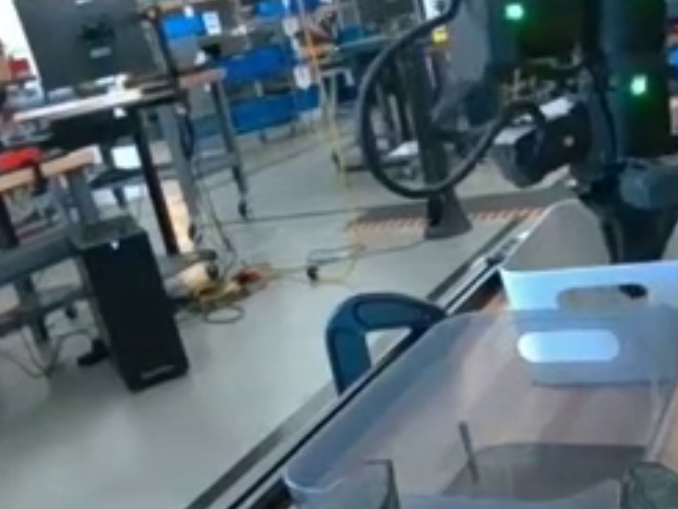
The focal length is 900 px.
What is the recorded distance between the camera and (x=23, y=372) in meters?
4.027

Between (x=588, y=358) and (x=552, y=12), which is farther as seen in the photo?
(x=588, y=358)

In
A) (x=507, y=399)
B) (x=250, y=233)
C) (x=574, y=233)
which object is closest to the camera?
(x=507, y=399)

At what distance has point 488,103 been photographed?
0.519m

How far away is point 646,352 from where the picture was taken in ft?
1.748

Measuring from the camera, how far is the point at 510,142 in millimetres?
522

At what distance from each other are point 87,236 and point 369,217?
212.5 cm

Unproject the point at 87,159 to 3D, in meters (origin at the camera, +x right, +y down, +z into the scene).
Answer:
(-0.968, -0.361, 3.688)

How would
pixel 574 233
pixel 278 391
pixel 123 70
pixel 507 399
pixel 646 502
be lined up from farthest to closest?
pixel 123 70, pixel 278 391, pixel 574 233, pixel 507 399, pixel 646 502

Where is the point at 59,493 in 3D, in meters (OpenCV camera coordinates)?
(-0.835, 0.725, 2.739)

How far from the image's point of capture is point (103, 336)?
141.07 inches

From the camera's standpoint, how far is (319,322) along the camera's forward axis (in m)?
3.764

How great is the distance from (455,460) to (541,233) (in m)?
0.224

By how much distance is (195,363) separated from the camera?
11.995 feet

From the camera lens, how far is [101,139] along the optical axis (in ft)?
12.511

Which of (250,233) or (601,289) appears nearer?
(601,289)

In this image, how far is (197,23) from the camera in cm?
518.3

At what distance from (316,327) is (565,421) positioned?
322.3cm

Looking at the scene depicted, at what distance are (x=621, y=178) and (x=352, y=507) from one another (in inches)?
18.17

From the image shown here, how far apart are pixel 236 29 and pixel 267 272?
4.745 feet

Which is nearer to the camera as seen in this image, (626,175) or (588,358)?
(626,175)

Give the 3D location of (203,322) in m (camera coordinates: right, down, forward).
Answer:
(-0.601, 0.316, 4.149)

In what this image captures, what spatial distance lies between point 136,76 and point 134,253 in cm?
84.5
